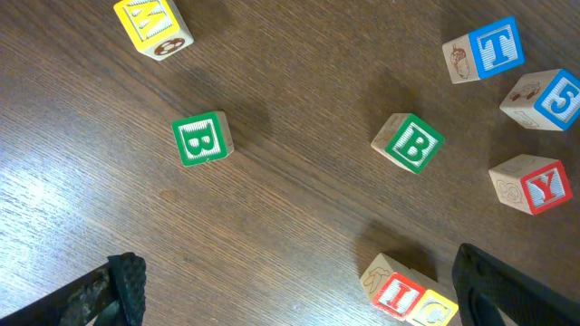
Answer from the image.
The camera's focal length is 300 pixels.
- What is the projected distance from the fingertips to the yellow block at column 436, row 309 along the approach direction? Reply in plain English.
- 0.074 m forward.
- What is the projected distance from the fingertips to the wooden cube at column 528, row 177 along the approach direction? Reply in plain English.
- 0.104 m forward.
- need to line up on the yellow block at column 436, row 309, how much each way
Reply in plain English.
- Slide 0.107 m to the right and 0.117 m down.
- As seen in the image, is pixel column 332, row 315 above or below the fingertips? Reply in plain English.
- In the image, pixel column 332, row 315 is below the fingertips.
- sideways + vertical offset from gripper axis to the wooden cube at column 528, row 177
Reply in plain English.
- To center the wooden cube at column 528, row 177 on the tool axis, the gripper moves 0.164 m to the right and 0.024 m down.
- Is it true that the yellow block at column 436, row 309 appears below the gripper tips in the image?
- Yes.
